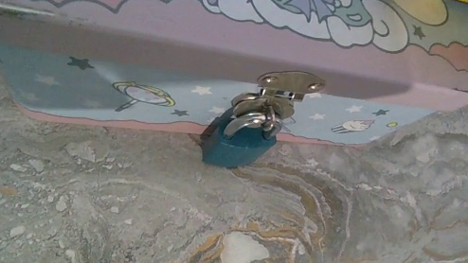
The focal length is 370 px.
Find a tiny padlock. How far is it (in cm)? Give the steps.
Location: (239, 141)
Opposite edges: (207, 137), (276, 140)
Size in pixels = √((276 − 207)² + (140 − 137)²) = 69 px
Physical size ≈ 2.8 cm
Distance = focal length × physical size ÷ size in pixels = 370 × 2.8 ÷ 69 = 15.0 cm
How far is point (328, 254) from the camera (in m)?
0.18
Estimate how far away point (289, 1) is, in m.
0.11
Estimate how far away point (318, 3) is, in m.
0.12
